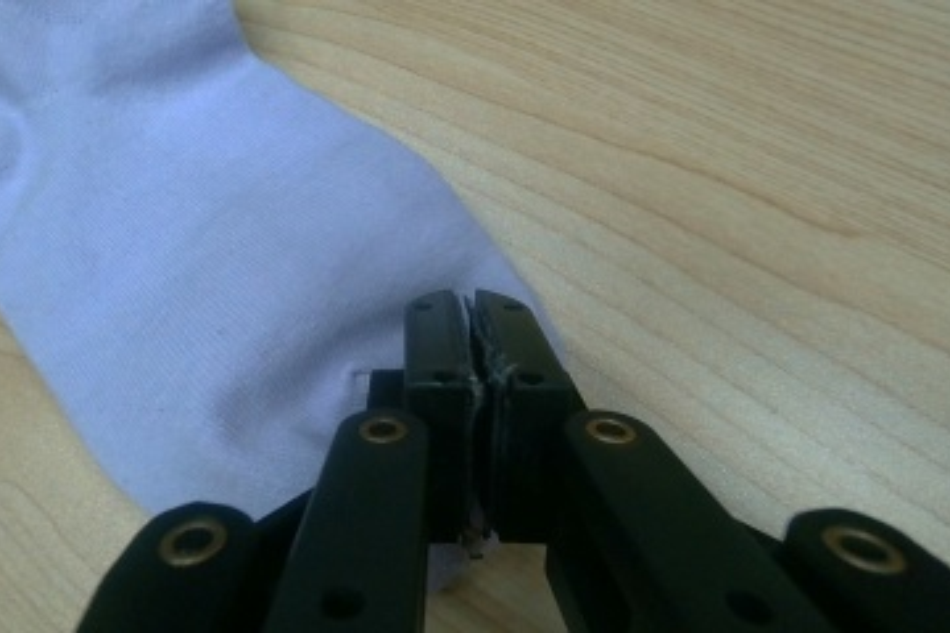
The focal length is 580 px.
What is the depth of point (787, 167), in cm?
12.6
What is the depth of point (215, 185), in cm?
11.3
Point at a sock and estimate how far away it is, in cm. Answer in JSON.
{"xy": [201, 233], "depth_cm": 10.6}
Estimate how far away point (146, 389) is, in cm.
9.5
